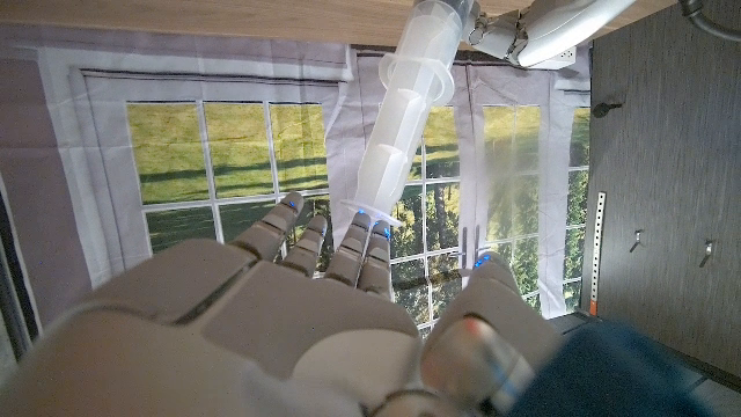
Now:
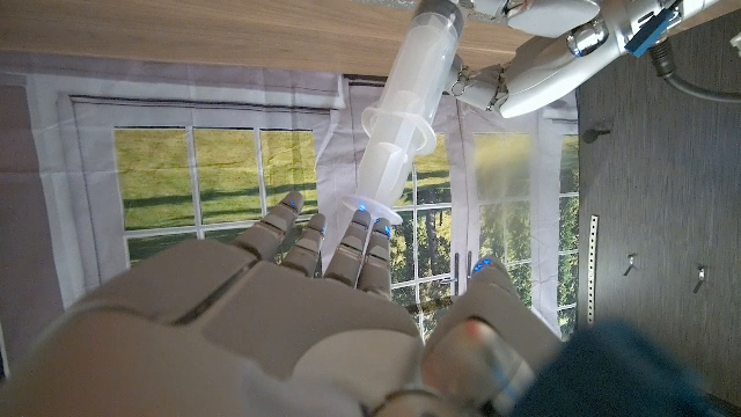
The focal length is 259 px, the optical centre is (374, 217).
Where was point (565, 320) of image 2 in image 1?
[570, 293]
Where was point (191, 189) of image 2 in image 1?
[204, 164]
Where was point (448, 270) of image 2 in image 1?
[456, 244]
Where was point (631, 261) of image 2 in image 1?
[637, 237]
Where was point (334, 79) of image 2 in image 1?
[341, 50]
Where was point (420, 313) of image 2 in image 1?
[429, 285]
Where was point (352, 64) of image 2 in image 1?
[360, 33]
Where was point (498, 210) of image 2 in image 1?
[507, 184]
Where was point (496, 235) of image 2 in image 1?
[504, 209]
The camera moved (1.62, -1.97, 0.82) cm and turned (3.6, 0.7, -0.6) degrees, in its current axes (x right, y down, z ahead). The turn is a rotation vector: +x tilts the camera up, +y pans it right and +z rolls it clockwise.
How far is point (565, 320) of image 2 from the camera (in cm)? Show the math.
In image 1: (570, 293)
Lens distortion: small, but non-square pixels can throw off triangulation
Depth ≈ 95.9 cm
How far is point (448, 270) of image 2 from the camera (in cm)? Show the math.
In image 1: (456, 244)
Lens distortion: small
With the camera's turn undone = (456, 244) rotated by (-3.6, -0.7, 0.6) degrees = (453, 261)
Disparity in y = 261 − 270 = -9 px, too small to triangulate
Depth ≈ 76.6 cm
